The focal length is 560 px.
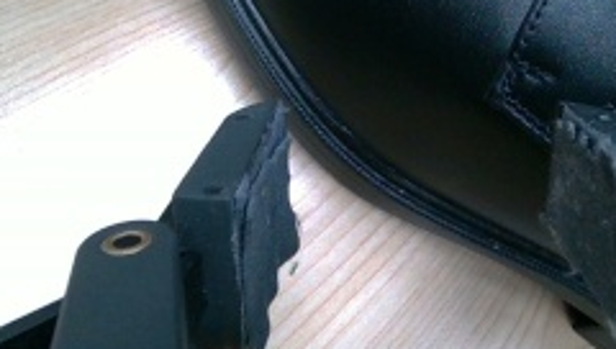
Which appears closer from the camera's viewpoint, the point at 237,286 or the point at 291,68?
the point at 237,286

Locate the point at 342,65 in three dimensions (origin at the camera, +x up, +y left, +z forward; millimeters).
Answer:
(28, -9, 143)

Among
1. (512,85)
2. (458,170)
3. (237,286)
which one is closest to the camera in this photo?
(237,286)

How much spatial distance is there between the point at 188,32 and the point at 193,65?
11 millimetres

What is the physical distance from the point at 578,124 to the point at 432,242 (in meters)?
0.081

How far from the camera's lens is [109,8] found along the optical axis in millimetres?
162

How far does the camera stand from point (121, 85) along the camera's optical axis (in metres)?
0.157

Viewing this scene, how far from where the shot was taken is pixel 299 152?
6.44 inches

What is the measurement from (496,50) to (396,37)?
0.103ft

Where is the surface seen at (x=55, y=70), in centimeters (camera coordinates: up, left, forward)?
(2.8, 6.7, 15.4)

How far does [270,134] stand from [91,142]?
7.7 cm

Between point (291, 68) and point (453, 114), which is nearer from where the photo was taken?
point (453, 114)

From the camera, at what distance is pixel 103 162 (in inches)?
5.95

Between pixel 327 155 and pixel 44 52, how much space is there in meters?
0.081

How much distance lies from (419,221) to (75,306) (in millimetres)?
106

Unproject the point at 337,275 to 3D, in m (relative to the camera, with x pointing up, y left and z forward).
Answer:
(-0.028, -0.009, 0.157)

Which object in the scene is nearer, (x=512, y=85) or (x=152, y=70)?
(x=512, y=85)

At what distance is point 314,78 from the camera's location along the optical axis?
14.7 centimetres

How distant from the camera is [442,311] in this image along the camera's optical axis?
0.161 m

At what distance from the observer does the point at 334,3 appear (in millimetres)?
137

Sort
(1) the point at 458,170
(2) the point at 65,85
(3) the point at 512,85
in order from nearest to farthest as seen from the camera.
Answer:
(3) the point at 512,85 < (1) the point at 458,170 < (2) the point at 65,85

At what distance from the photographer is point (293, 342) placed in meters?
0.150

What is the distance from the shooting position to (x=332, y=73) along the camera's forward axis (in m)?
0.146
